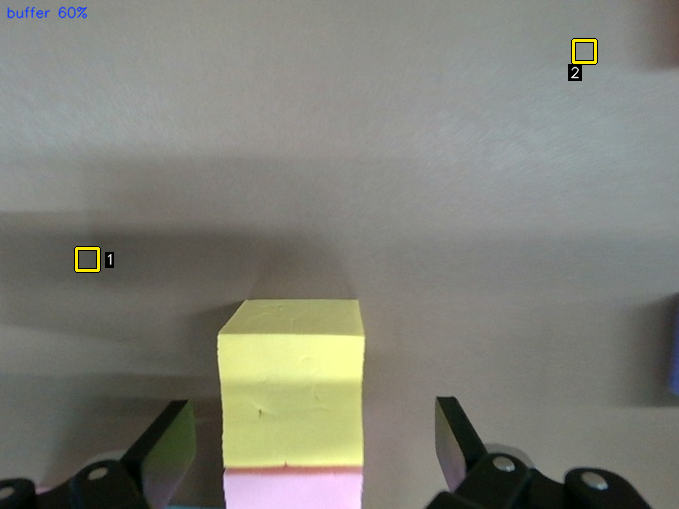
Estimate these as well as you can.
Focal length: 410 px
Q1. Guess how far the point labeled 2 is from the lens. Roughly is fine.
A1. Around 21 cm.

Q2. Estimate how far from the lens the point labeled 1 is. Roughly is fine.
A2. Looks like 22 cm.

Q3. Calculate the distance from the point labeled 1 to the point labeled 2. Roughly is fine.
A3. 28 cm

